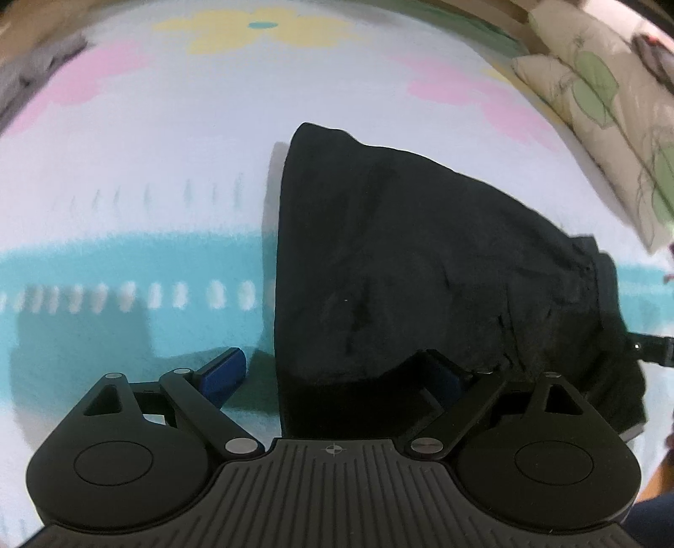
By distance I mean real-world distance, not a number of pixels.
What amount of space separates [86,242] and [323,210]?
0.146 meters

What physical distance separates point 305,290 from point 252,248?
5.0 cm

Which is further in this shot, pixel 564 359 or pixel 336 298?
pixel 564 359

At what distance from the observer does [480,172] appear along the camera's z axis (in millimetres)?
267

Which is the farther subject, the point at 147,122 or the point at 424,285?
the point at 147,122

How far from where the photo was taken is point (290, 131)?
223mm

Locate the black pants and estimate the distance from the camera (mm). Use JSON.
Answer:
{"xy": [404, 261], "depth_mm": 153}

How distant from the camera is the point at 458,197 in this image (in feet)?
0.587

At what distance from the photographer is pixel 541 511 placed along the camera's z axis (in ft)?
0.117

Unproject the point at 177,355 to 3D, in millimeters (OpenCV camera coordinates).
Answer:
(-79, 35, 133)

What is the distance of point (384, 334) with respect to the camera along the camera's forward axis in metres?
0.134

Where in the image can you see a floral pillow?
(597, 92)

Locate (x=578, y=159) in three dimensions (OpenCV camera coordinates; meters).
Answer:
(0.404, -0.208, 0.386)

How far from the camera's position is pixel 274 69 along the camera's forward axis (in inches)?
10.56

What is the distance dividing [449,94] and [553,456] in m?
0.416

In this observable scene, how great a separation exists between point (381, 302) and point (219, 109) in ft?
0.690

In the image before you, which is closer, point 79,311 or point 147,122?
point 79,311

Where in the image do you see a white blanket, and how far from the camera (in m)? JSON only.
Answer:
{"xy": [168, 168], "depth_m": 0.179}

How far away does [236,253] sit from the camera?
0.542 feet

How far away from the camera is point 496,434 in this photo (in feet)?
0.197
